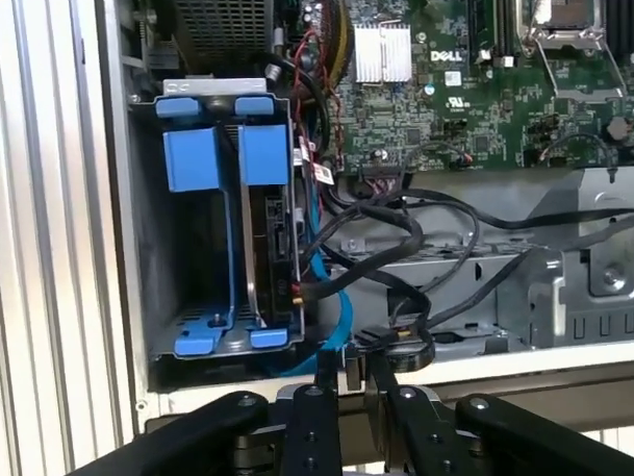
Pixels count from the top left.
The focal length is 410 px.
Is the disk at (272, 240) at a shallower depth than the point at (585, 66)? Yes.
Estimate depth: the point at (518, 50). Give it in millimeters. 337 millimeters or so.
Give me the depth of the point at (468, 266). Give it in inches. Looks like 10.2 inches.
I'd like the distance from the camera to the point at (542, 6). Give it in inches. Depth: 13.3 inches.
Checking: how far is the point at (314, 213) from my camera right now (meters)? It's 0.258 meters away.
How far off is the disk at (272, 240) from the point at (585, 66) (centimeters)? About 32.9 centimeters apart.
